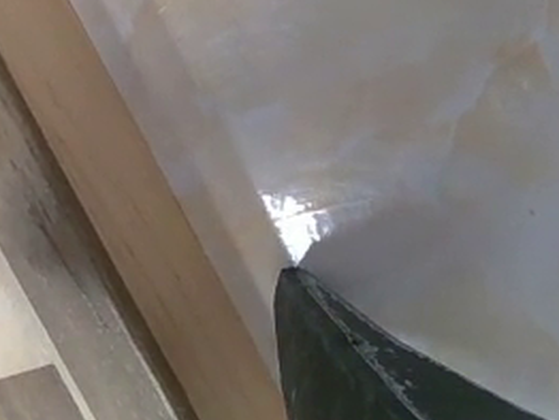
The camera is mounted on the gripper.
the point at (x=312, y=344) range from camera ... 5 inches
the point at (x=395, y=314) depth from viewpoint ... 6 inches
the point at (x=242, y=133) distance from viewpoint ... 6 inches
